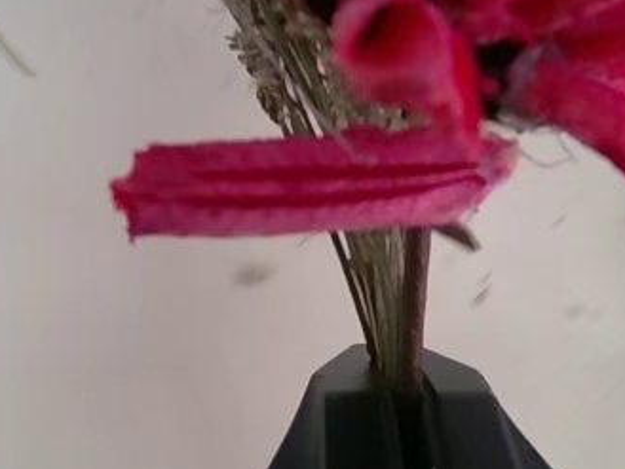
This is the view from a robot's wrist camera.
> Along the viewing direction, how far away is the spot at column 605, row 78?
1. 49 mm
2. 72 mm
2.
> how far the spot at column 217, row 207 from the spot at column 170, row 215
4 mm
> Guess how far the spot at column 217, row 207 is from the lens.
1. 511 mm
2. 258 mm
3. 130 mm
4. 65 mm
4.
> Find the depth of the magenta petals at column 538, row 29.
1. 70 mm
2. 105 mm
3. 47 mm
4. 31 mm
1.
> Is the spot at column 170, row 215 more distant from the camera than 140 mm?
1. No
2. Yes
1.
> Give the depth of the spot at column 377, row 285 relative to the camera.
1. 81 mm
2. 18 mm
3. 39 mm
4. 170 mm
1.
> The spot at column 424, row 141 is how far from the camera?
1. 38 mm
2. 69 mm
2.
